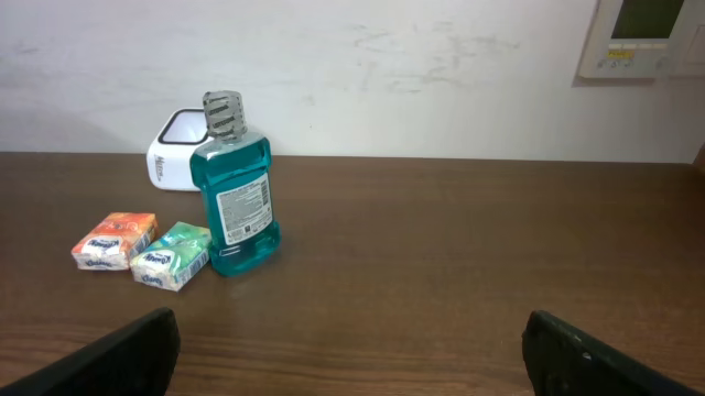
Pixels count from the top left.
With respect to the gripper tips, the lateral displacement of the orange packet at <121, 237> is 23.9 centimetres left.
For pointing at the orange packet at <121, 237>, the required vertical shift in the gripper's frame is down.
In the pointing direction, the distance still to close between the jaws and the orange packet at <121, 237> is 24.6 centimetres.
